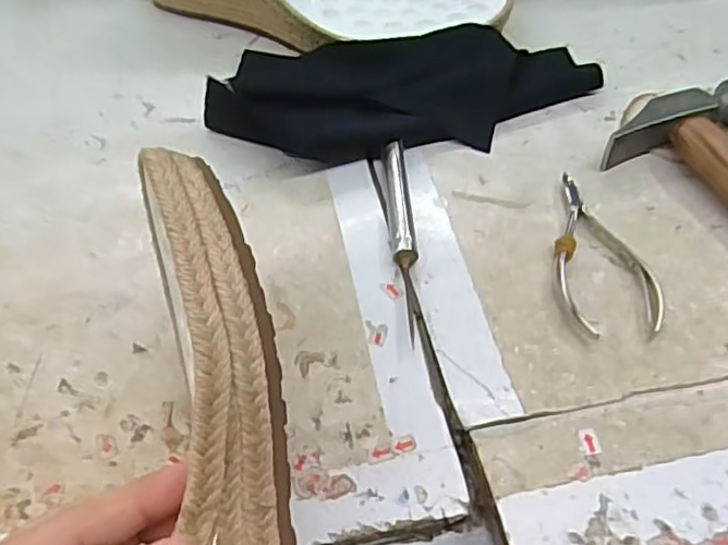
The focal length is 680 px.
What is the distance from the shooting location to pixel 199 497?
7.87 inches

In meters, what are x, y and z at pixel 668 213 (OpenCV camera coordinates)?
(0.160, -0.031, 0.359)

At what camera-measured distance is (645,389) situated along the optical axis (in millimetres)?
293

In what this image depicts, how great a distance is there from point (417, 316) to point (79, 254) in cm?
16.7

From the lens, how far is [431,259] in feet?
1.113

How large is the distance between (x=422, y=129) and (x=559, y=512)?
0.218m

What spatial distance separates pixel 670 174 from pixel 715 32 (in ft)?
0.495

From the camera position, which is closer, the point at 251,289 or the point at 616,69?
the point at 251,289

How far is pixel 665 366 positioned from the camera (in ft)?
0.989

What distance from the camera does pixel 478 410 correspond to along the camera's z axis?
28.5 centimetres

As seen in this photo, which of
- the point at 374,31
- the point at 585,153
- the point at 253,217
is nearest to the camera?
the point at 253,217

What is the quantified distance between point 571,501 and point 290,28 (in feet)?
1.052

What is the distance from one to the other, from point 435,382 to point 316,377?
0.052 m

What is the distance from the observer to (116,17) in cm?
46.5

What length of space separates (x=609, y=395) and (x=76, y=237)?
261mm

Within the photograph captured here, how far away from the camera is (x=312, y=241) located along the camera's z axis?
0.342 meters

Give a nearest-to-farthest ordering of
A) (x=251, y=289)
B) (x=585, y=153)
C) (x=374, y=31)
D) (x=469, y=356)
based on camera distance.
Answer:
(x=251, y=289), (x=469, y=356), (x=585, y=153), (x=374, y=31)

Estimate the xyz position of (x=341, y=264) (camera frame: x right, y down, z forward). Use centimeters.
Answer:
(-1.1, -0.4, 33.4)

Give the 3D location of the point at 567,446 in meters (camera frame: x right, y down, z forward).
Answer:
(0.083, 0.071, 0.279)

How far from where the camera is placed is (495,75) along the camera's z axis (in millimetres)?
402

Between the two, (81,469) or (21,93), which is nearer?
(81,469)

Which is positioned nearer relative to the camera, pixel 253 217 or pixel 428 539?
pixel 428 539

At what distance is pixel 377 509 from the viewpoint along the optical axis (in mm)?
265
